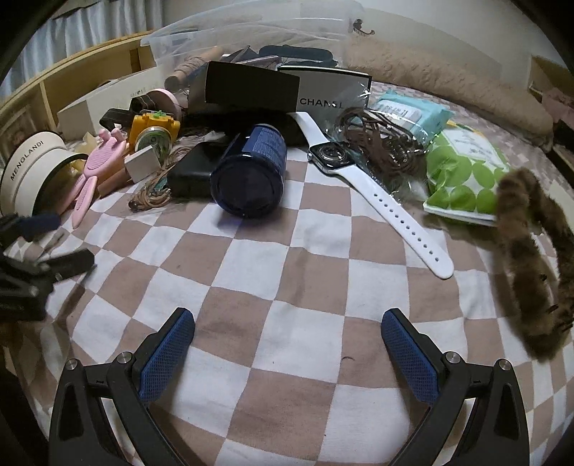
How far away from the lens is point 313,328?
0.11 meters

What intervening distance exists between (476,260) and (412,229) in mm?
64

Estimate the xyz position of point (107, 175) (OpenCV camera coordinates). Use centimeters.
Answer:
(-22.1, -8.6, 19.1)

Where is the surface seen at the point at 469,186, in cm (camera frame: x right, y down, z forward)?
(14.9, -5.0, 13.3)

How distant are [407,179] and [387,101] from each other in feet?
0.40

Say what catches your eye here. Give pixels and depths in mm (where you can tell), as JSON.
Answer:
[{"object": "dark blue cylindrical jar", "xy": [248, 172], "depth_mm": 133}, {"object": "clear plastic container", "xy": [250, 28]}]

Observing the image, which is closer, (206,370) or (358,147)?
(206,370)

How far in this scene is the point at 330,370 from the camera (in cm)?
9.3

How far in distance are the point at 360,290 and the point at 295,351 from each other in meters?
0.05

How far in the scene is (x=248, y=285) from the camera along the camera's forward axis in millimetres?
124

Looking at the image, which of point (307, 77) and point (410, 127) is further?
point (307, 77)

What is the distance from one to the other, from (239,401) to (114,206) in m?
0.22

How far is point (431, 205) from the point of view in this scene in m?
0.15

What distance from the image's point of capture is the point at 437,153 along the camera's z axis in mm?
162

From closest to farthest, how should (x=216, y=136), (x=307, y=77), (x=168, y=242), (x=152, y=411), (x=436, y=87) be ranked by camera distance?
(x=152, y=411) < (x=168, y=242) < (x=307, y=77) < (x=216, y=136) < (x=436, y=87)

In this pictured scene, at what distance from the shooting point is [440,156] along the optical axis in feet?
0.52

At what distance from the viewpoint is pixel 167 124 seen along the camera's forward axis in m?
0.23

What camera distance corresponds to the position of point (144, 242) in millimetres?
147
